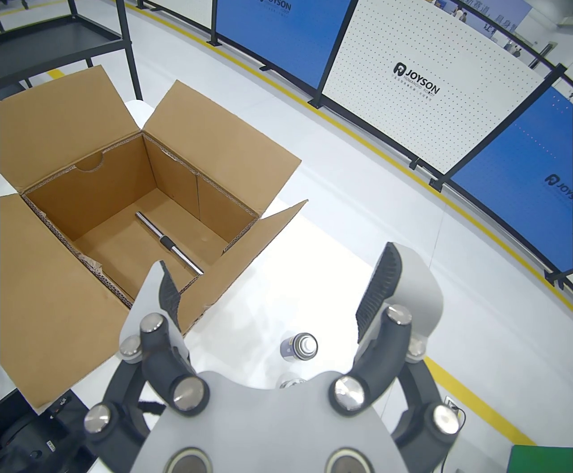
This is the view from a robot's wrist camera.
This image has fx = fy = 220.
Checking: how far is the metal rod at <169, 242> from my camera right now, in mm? About 461 mm.
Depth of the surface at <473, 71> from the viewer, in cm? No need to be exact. About 134 cm.
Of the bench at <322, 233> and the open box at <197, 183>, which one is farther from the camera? The bench.
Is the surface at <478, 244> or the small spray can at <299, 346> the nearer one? The small spray can at <299, 346>.
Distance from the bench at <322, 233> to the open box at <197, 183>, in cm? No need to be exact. About 34 cm.
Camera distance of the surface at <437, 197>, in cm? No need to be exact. About 190 cm.
